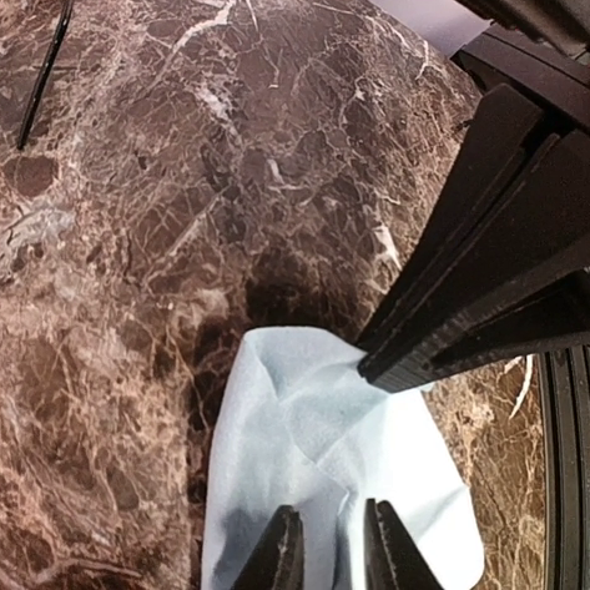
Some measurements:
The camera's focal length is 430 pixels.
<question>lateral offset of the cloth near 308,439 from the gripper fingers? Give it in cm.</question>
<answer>left by 0.7 centimeters</answer>
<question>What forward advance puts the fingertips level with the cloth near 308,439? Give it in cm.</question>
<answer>2.4 centimeters</answer>
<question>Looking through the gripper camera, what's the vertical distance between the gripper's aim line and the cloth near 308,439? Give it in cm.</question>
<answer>up by 0.4 centimeters</answer>
